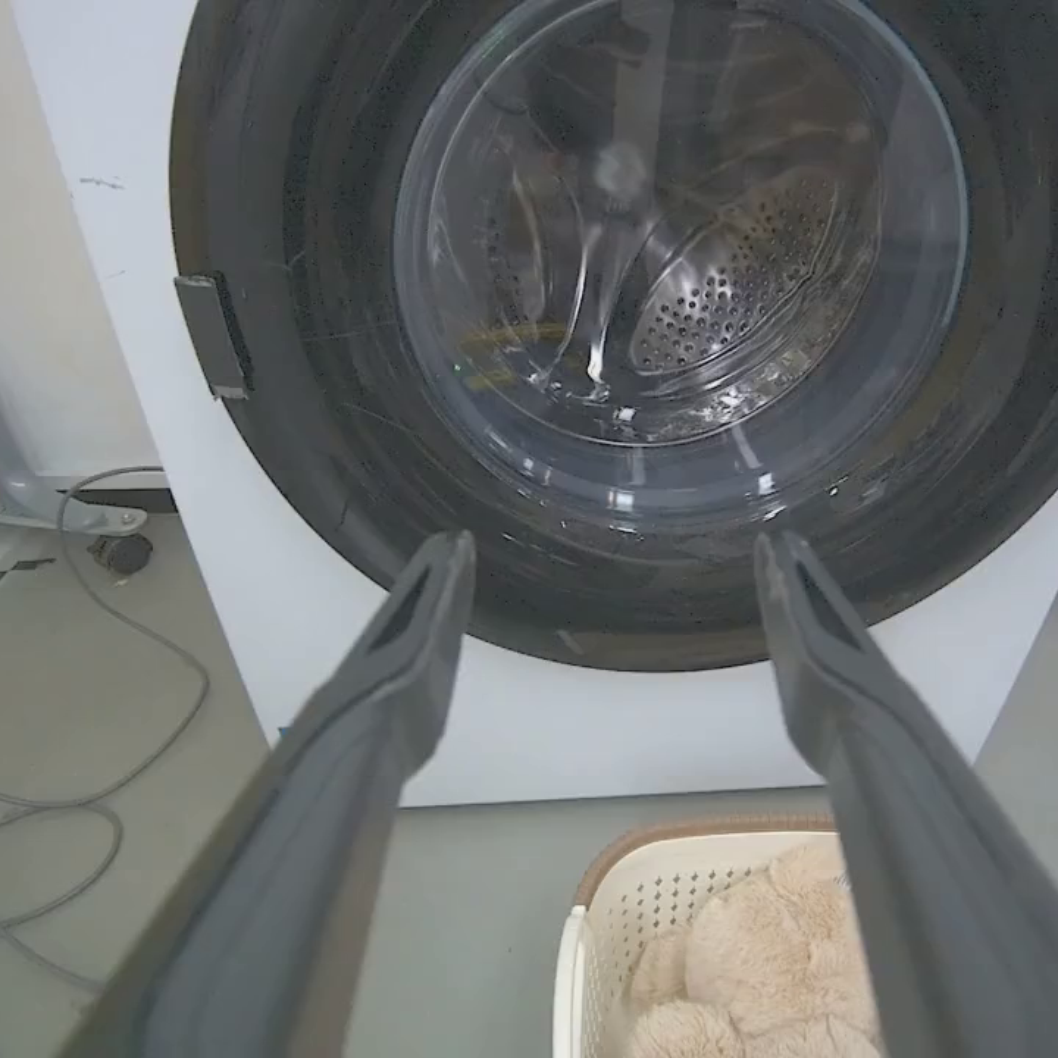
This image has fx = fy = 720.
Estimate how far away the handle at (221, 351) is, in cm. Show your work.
True size ≈ 6.3 cm
Opposite edges: (196, 273), (237, 400)
Size in the image = √((237 - 196)² + (400 - 273)²) = 133 px
Depth = focal length × true size / size in the image = 720 × 6.3 / 133 = 34.1 cm
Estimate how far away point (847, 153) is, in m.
0.393
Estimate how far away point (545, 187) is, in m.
0.398
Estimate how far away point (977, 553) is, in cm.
44.4
